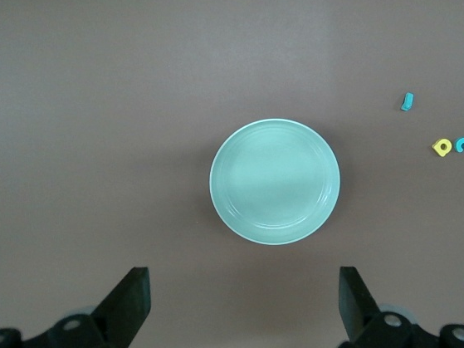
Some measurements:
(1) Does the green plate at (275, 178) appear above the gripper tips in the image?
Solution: Yes
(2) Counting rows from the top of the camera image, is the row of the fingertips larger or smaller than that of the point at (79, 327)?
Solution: Smaller
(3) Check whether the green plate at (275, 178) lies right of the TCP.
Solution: Yes
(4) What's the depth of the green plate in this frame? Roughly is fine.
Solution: 504 millimeters
